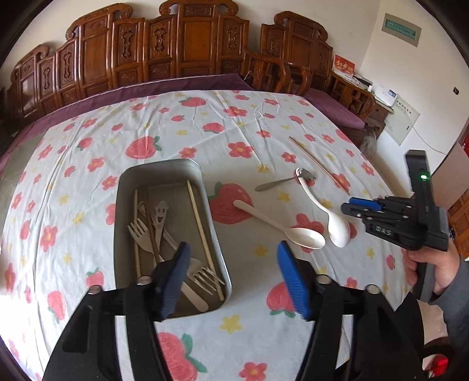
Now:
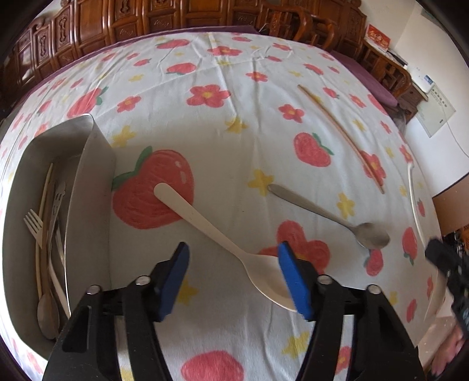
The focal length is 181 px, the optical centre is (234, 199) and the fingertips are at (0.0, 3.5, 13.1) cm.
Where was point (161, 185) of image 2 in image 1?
[237, 201]
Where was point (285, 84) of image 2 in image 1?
[281, 137]
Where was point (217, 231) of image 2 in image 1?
[271, 220]
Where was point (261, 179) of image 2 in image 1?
[283, 195]
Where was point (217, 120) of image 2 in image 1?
[252, 166]
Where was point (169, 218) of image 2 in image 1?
[244, 217]
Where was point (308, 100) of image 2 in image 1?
[296, 147]
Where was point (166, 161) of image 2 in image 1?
[232, 189]
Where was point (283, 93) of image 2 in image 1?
[282, 144]
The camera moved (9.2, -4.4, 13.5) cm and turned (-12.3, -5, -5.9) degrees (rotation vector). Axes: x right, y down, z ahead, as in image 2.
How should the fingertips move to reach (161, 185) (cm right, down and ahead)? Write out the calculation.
In image 1: (237, 201)
Lens distortion: small
Without the rotation = (237, 201) rotated by (12.3, 5, 5.9) degrees = (255, 163)
Disparity in x = 255 - 161 = 94 px
Pixels from centre = 255 - 234 = 21 px
Depth = (focal length * move right - pixels from centre * move ahead) / disparity = (181 * 9.2 - 21 * 13.5) / 94 = (1665.2 - 283.5) / 94 = 1381.7 / 94 = 14.7 cm
Right of the camera: about -6.3 cm
Down from the camera: about -1.2 cm
Offset = (right, down, depth) - fingertips = (-6.3, -1.2, 14.7) - (0.0, 3.5, 13.1) = (-6.3, -4.7, 1.6) cm
Between the fingers? no
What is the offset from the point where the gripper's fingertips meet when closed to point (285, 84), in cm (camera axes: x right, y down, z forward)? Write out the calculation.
In image 1: (281, 137)
Lens distortion: too large to triangulate
Depth by eye: about 23.6 cm
Right of the camera: about 8.1 cm
Down from the camera: about -18.2 cm
Offset = (right, down, depth) - fingertips = (8.1, -18.2, 23.6) - (0.0, 3.5, 13.1) = (8.1, -21.7, 10.5) cm
Between the fingers? no
